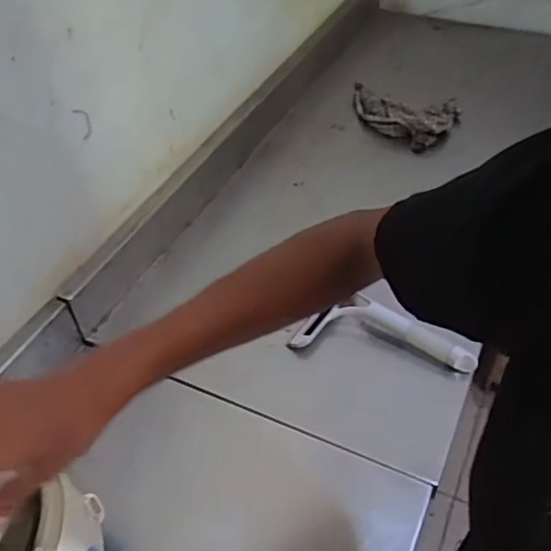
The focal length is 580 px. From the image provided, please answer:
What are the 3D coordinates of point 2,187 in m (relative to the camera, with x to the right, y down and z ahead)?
(-0.351, -0.113, 0.750)

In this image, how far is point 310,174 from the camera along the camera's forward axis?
1.226m

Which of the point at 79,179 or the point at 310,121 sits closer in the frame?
the point at 79,179

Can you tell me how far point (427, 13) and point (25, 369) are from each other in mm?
1288

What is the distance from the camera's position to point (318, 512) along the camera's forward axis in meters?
0.853

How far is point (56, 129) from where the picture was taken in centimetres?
78.8

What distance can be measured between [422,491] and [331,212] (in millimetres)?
689

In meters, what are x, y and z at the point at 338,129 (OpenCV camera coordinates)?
(0.138, -0.319, 1.271)

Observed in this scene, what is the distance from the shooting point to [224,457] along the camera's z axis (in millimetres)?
837

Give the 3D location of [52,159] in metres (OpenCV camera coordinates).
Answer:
(-0.306, -0.158, 0.797)

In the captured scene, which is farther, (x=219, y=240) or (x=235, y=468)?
(x=219, y=240)

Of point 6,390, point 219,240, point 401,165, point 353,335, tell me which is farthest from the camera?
point 401,165

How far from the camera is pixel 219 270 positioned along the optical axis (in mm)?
1148

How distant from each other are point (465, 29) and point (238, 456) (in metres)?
1.226

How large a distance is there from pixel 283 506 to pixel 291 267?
0.495 metres

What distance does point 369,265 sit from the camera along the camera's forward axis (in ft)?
1.683

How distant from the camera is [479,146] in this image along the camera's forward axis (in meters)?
1.291

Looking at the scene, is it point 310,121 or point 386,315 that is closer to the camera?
point 386,315

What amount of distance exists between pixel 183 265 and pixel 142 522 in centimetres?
45.6

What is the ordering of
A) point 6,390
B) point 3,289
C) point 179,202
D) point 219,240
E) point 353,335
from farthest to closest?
point 219,240, point 179,202, point 353,335, point 3,289, point 6,390

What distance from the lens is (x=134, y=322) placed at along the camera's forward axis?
1.002 m

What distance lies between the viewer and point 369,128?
48.26 inches

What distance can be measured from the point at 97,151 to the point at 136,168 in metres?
0.103
